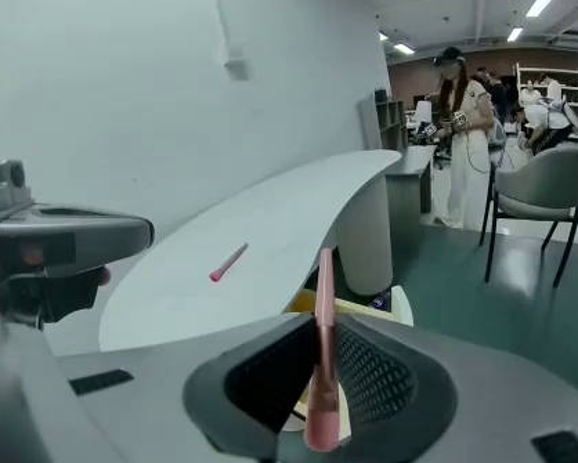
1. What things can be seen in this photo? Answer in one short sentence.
There are two pink sticks, gripper jaws, a white table, a yellowish container, a chair, shelves and several people.
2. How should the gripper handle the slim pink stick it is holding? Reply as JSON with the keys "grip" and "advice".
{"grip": "gentle but firm", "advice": "Keep the stick steady between the jaws and avoid squeezing too hard."}
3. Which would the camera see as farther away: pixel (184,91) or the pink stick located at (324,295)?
Pixel (184,91).
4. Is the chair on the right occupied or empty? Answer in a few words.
It is empty.
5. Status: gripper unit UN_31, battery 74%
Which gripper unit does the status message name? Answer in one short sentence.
The status message names gripper unit UN_31.
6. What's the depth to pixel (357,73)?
1.363 meters.
